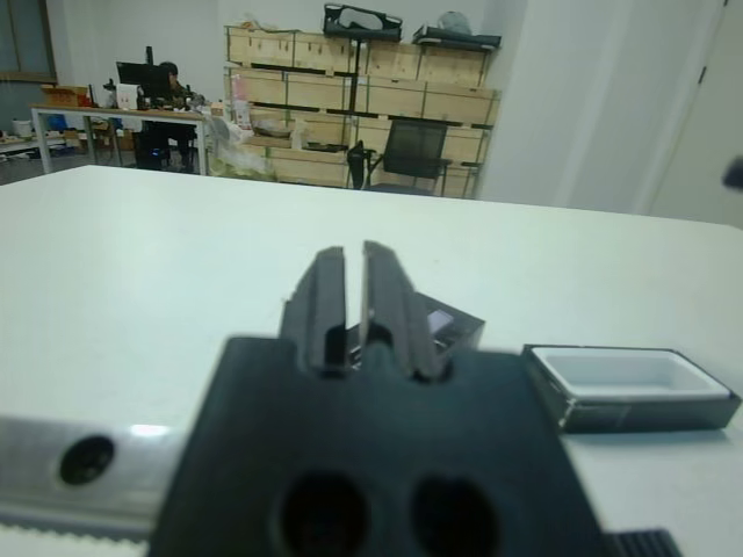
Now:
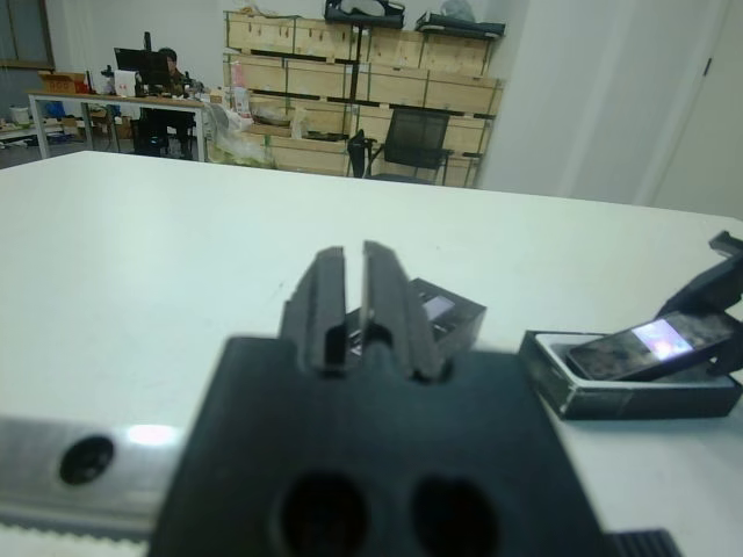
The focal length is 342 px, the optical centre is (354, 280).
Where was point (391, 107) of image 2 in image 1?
[390, 118]
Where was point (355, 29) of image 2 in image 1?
[354, 43]
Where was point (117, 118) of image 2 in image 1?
[119, 131]
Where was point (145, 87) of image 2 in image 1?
[147, 100]
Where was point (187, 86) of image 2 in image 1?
[188, 99]
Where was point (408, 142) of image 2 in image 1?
[406, 152]
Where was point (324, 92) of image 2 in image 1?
[323, 104]
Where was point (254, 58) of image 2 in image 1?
[255, 71]
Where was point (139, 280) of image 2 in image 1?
[141, 294]
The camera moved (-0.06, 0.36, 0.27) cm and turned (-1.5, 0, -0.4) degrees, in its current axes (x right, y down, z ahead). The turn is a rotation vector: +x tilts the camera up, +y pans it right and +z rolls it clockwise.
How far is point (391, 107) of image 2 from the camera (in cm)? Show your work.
In image 1: (390, 118)
Lens distortion: small
Corrected for the turn = (390, 118) rotated by (1.5, 0, 0.4) degrees = (392, 107)
Disparity in x = 392 − 391 = 1 px, too small to triangulate
Estimated depth ≈ 307.9 cm
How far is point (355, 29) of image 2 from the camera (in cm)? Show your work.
In image 1: (354, 43)
Lens distortion: small
Corrected for the turn = (354, 43) rotated by (1.5, 0, 0.4) degrees = (356, 30)
Disparity in x = 356 − 355 = 1 px, too small to triangulate
Estimated depth ≈ 289.9 cm
